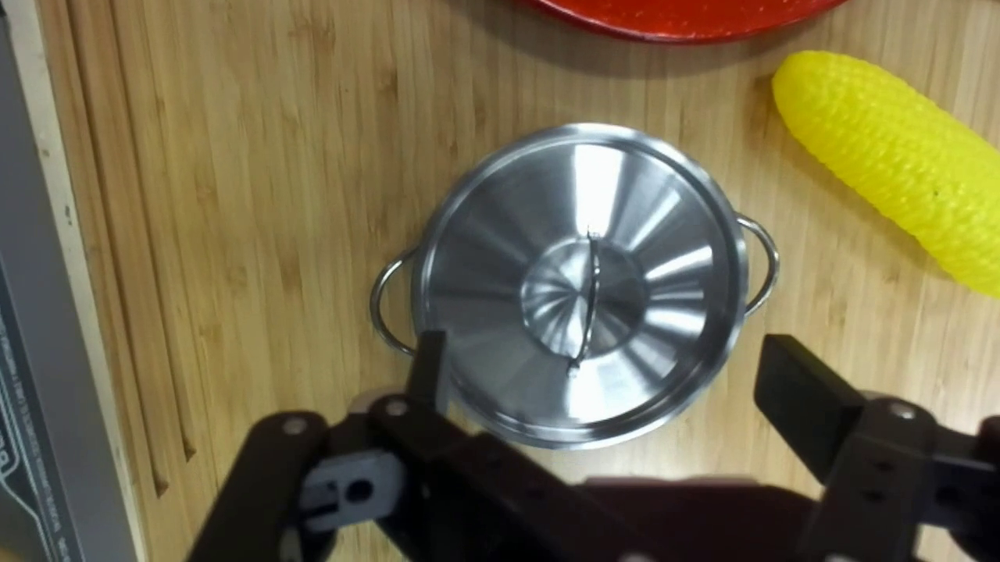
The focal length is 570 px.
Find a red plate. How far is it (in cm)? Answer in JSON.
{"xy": [727, 24], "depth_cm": 21.8}
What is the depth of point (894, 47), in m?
0.245
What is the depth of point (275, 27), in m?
0.229
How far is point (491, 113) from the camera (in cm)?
24.2
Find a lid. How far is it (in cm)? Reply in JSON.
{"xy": [581, 274], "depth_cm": 19.6}
